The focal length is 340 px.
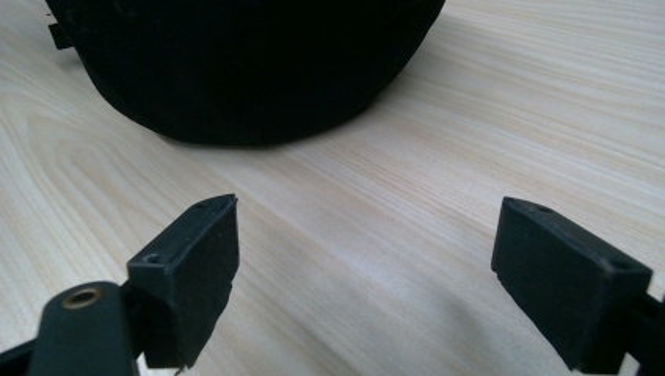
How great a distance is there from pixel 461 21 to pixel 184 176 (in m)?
0.206

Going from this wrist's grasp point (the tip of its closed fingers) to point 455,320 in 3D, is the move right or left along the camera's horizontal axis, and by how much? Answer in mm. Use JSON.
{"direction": "right", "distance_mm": 32}

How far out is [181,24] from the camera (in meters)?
0.116

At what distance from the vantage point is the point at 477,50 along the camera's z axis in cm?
20.9

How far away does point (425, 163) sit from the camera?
156 mm

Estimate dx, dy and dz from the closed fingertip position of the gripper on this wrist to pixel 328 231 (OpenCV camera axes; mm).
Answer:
(-10, 11, 25)

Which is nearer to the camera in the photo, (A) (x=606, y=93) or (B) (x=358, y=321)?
(B) (x=358, y=321)

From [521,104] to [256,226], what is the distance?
14.7 cm

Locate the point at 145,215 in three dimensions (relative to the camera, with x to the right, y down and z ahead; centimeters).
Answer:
(-8.2, 1.2, 15.0)

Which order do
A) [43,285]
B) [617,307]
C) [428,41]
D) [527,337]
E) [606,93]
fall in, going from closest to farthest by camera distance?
1. [617,307]
2. [527,337]
3. [43,285]
4. [606,93]
5. [428,41]

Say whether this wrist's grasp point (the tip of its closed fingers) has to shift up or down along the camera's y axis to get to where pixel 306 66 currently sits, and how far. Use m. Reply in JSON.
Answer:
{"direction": "up", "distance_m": 0.057}

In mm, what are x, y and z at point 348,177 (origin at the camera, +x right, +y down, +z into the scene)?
(8, -5, 154)

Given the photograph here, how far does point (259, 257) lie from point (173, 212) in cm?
4.8

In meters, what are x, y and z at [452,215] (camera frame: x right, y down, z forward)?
(0.049, 0.011, 0.137)

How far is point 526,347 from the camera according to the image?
0.346 feet

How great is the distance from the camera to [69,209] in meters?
0.156

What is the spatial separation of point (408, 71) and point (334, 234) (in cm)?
11.8

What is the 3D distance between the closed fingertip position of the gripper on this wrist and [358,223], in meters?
0.028

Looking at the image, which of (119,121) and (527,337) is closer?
(527,337)

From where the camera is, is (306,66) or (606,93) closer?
(306,66)

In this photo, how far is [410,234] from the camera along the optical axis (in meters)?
0.134

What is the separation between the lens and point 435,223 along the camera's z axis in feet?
0.446

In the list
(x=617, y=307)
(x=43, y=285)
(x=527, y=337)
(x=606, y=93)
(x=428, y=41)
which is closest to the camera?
(x=617, y=307)

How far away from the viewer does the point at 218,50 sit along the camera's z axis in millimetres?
124

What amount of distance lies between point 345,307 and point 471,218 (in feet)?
0.202

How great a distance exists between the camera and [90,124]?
0.639 ft

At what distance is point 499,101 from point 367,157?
8.0 cm
